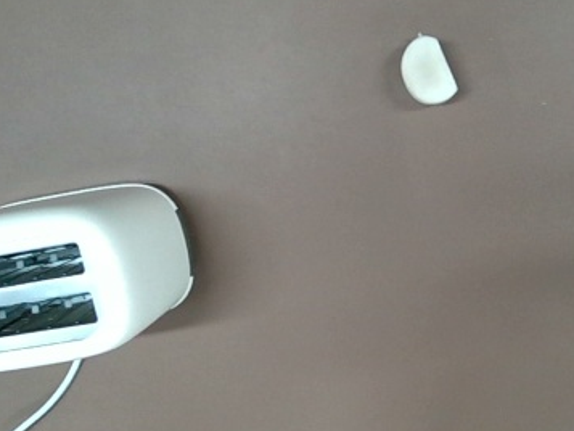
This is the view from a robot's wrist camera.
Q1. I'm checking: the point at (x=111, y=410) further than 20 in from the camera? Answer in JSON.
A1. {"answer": true}

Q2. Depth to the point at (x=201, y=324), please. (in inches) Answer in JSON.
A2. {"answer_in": 26.6}

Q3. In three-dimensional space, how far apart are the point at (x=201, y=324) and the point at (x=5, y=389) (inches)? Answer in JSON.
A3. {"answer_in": 9.6}

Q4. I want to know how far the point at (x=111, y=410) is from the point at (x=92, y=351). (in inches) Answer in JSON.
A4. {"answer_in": 7.9}

